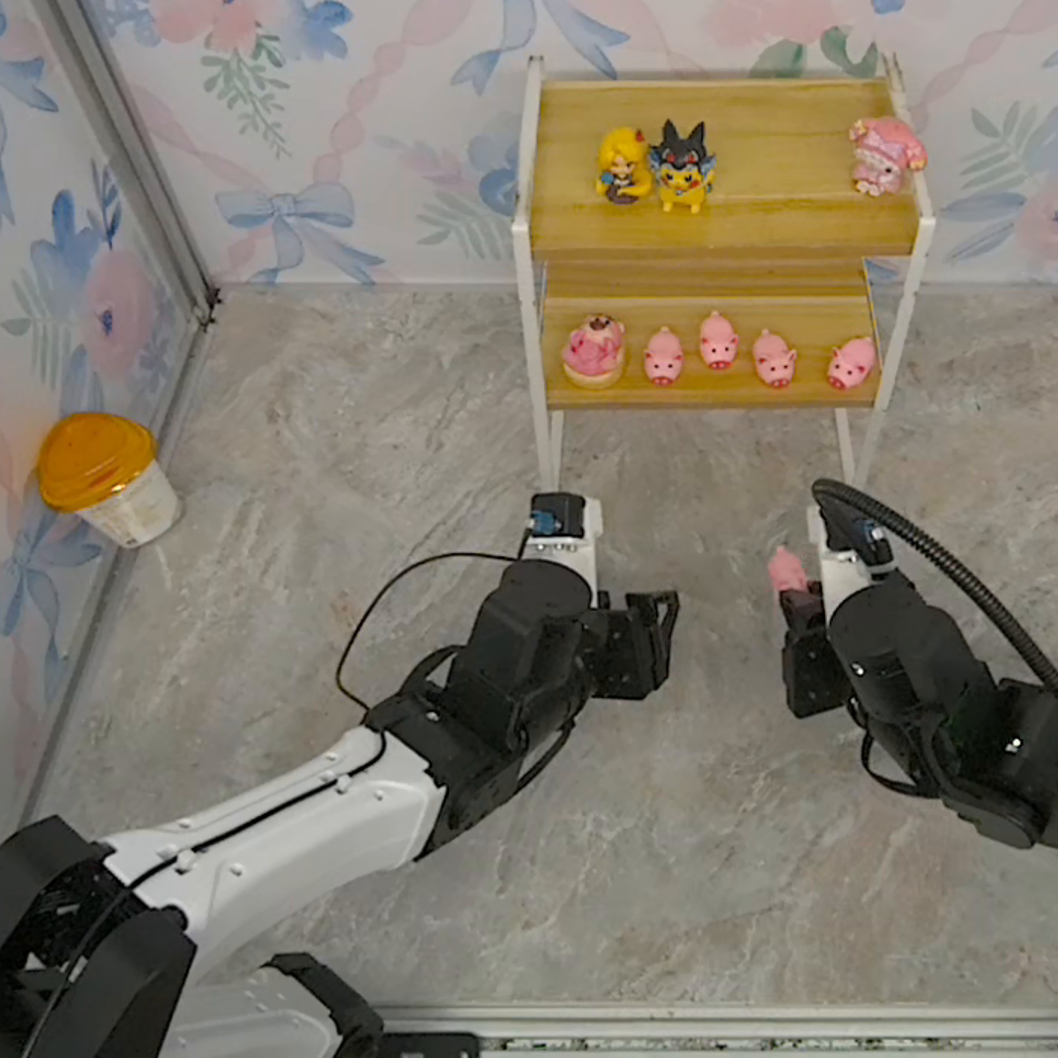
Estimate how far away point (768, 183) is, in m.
0.833
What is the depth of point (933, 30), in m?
1.033
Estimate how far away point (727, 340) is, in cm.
94.4
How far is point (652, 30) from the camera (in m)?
1.033
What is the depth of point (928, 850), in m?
0.864
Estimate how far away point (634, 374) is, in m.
0.946
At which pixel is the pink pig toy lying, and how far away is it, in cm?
(774, 363), 93.0 cm
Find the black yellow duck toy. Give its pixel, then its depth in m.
(683, 167), 0.779 m
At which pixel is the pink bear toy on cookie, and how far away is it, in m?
(594, 351), 0.927 m
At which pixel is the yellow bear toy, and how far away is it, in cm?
(626, 167), 80.2 cm
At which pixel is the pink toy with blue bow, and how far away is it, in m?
(886, 150), 0.788 m
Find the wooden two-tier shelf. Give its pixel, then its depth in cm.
(741, 244), 80.3 cm
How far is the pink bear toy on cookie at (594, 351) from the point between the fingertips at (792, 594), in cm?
25.5
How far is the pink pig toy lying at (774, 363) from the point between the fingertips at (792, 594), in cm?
19.5
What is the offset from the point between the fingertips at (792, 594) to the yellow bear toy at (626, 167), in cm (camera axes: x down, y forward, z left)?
-31.2, -4.5, 12.3
